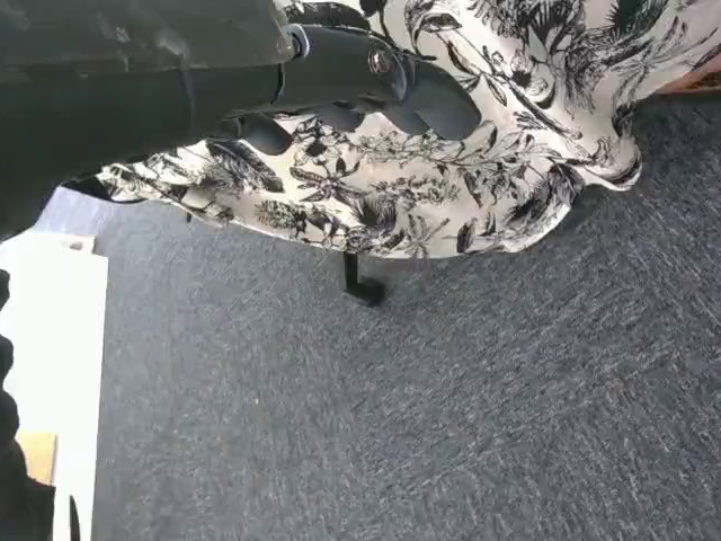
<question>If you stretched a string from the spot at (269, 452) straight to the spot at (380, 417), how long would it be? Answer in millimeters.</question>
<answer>316mm</answer>
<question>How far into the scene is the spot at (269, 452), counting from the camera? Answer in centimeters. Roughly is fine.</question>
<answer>95cm</answer>
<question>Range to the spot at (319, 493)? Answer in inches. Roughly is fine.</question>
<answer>32in</answer>
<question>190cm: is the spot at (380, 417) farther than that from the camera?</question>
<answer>no</answer>
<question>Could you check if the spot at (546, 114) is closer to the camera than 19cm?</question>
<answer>no</answer>
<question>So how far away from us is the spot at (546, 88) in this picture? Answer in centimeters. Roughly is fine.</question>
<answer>35cm</answer>
